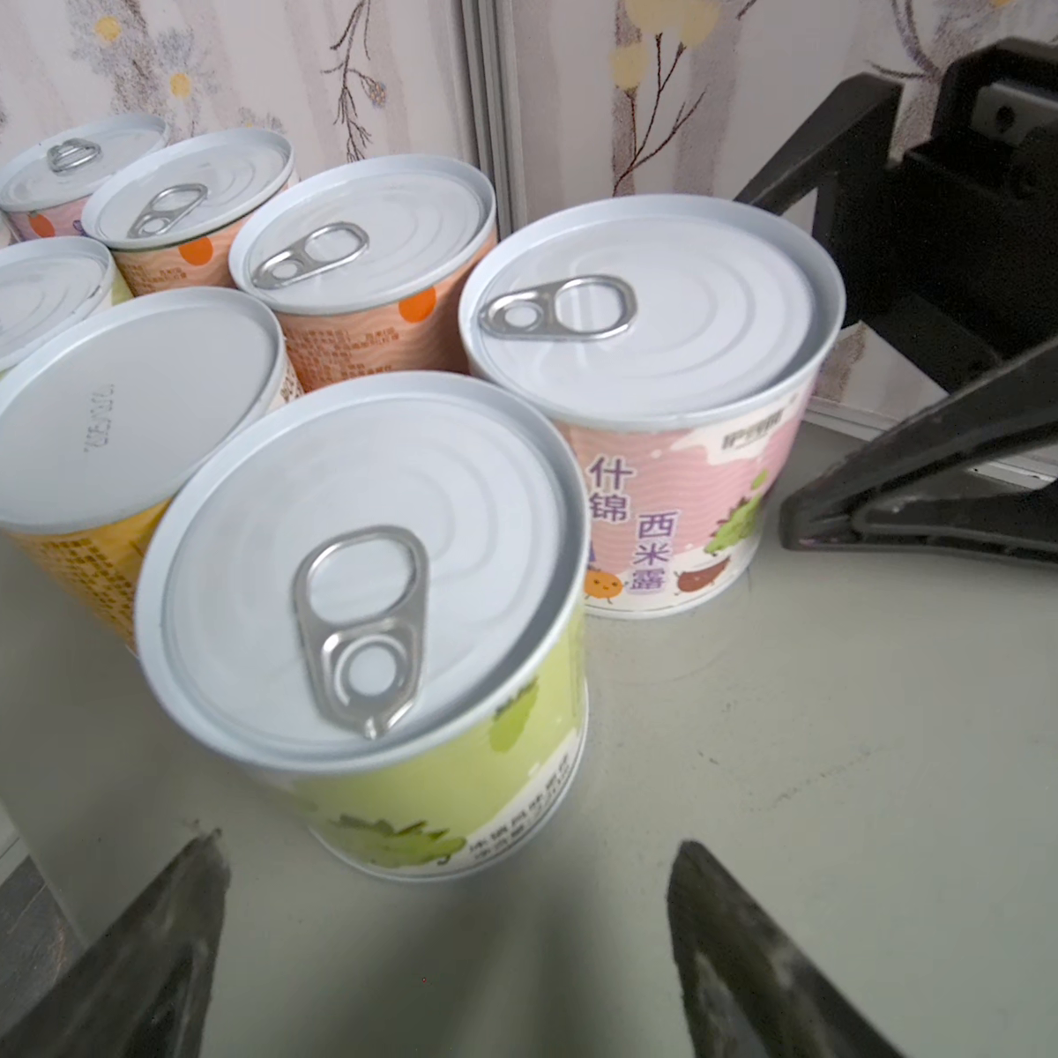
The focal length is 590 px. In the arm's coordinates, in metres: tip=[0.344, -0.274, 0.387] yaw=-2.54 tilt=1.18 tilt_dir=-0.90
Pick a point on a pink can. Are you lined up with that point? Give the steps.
Pink can: pixel (651, 314)
Going straight down, the gripper lands at: (439, 863)
Error right in the image ~ 0.050 m
Error up in the image ~ 0.086 m
Image right, in the arm's axes = (cos(yaw), sin(yaw)) = (cos(-2.54), sin(-2.54)) = (-0.824, -0.566)
Image up, in the arm's axes = (-sin(yaw), cos(yaw)) = (0.566, -0.824)
Move = error right * image right + error up * image up = 0.050 * (-0.824, -0.566) + 0.086 * (0.566, -0.824) = (0.007, -0.099) m
New position = tip + move = (0.344, -0.274) + (0.007, -0.099) = (0.351, -0.373) m
Length of the move = sqrt(0.007**2 + (-0.099)**2) = 0.099 m
Lined up (within 0.02 m)? 0.099 >= 0.02, so no
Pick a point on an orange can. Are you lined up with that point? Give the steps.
Orange can: pixel (175, 204)
Going straight down, the gripper lands at: (439, 863)
Error right in the image ~ -0.083 m
Error up in the image ~ 0.182 m
Image right, in the arm's axes = (cos(yaw), sin(yaw)) = (cos(-2.54), sin(-2.54)) = (-0.824, -0.566)
Image up, in the arm's axes = (-sin(yaw), cos(yaw)) = (0.566, -0.824)
Move = error right * image right + error up * image up = -0.083 * (-0.824, -0.566) + 0.182 * (0.566, -0.824) = (0.171, -0.103) m
New position = tip + move = (0.344, -0.274) + (0.171, -0.103) = (0.515, -0.377) m
Length of the move = sqrt(0.171**2 + (-0.103)**2) = 0.200 m
Lined up (within 0.02 m)? 0.200 >= 0.02, so no
